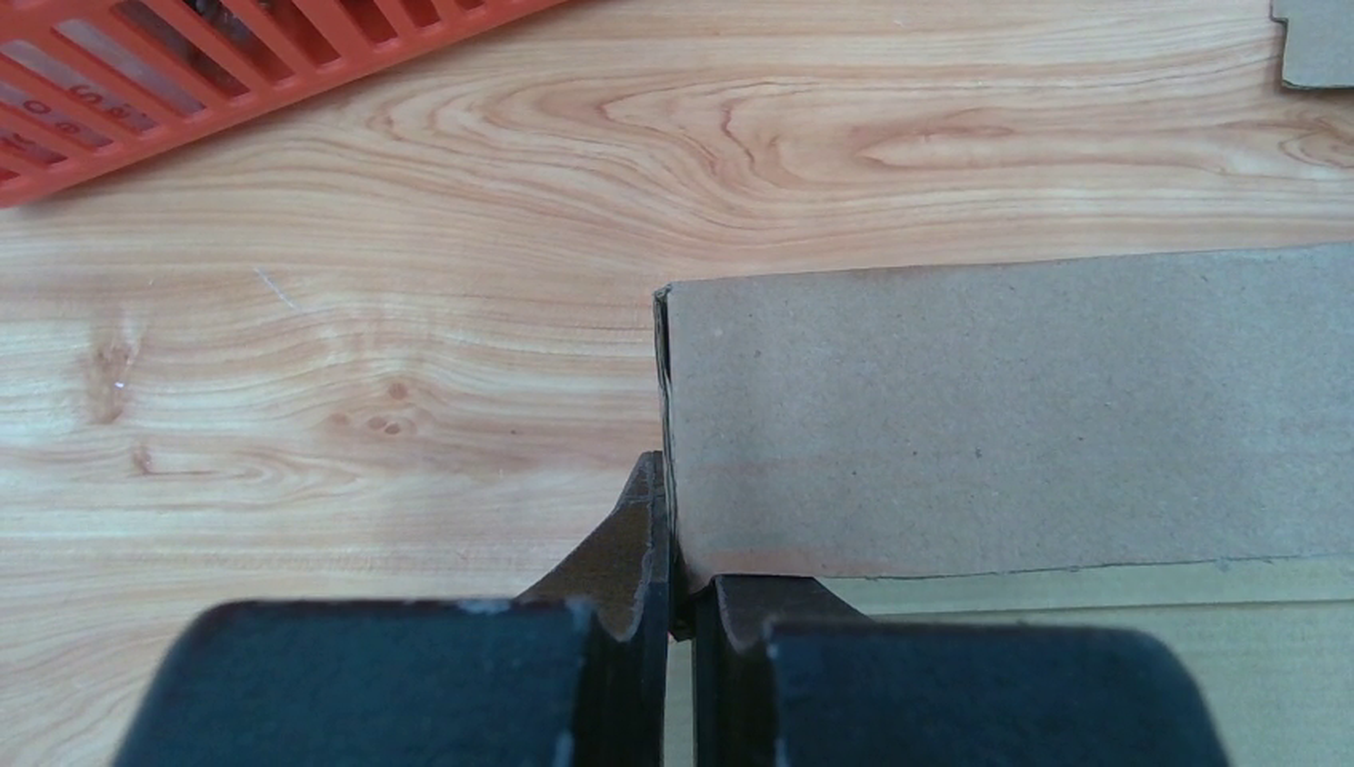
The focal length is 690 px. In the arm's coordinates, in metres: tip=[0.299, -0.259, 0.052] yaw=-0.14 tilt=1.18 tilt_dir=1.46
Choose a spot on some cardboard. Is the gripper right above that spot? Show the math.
Cardboard: pixel (1059, 414)
Where the gripper would land: (682, 470)
Gap right in the picture ~ 0.055 m
Gap up in the picture ~ -0.002 m
Picture right, in the arm's axes = (cos(yaw), sin(yaw)) = (cos(-0.14), sin(-0.14)) = (0.990, -0.140)
Picture up, in the arm's axes = (-sin(yaw), cos(yaw)) = (0.140, 0.990)
Move = gap right * picture right + gap up * picture up = 0.055 * (0.990, -0.140) + (-0.002) * (0.140, 0.990) = (0.054, -0.010) m
Goal = tip + move = (0.299, -0.259) + (0.054, -0.010) = (0.353, -0.269) m
Length of the move = sqrt(0.054**2 + (-0.010)**2) = 0.055 m
Lined up (within 0.02 m)? 0.055 >= 0.02, so no
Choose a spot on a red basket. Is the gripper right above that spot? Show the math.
Red basket: pixel (133, 75)
Where the gripper would land: (682, 470)
Gap right in the picture ~ -0.153 m
Gap up in the picture ~ 0.108 m
Picture right, in the arm's axes = (cos(yaw), sin(yaw)) = (cos(-0.14), sin(-0.14)) = (0.990, -0.140)
Picture up, in the arm's axes = (-sin(yaw), cos(yaw)) = (0.140, 0.990)
Move = gap right * picture right + gap up * picture up = -0.153 * (0.990, -0.140) + 0.108 * (0.140, 0.990) = (-0.136, 0.128) m
Goal = tip + move = (0.299, -0.259) + (-0.136, 0.128) = (0.163, -0.131) m
Length of the move = sqrt((-0.136)**2 + 0.128**2) = 0.187 m
Lined up (within 0.02 m)? 0.187 >= 0.02, so no
